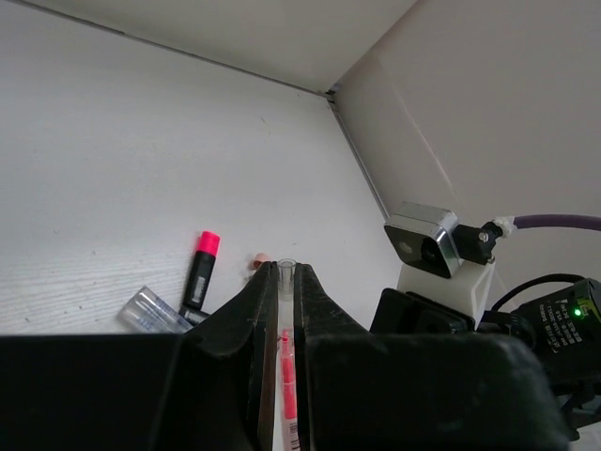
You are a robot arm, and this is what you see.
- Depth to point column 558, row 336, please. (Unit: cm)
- About 21.9 cm.
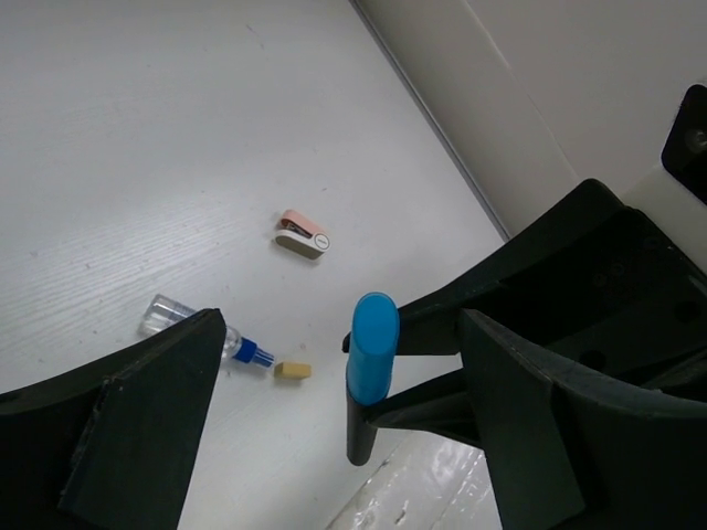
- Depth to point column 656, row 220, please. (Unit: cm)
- About 16.5 cm.
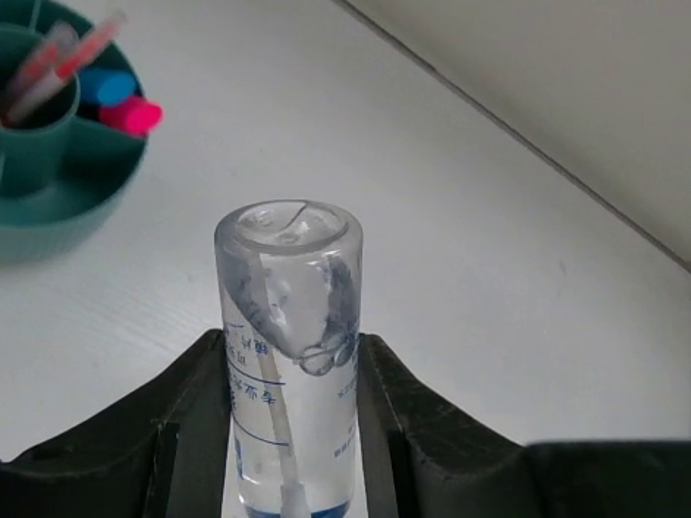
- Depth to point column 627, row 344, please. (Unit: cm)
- About 69.7 cm.
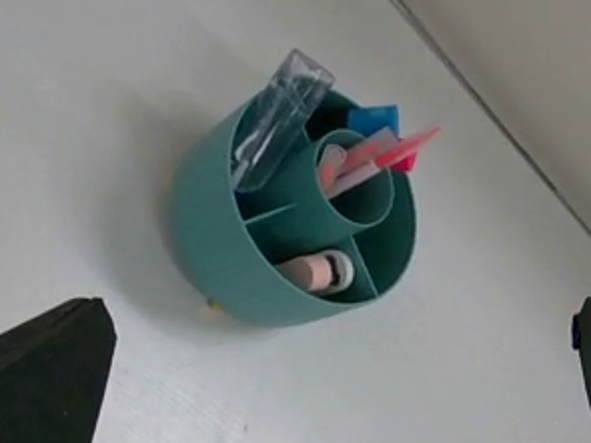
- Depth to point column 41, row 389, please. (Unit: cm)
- About 12.3 cm.
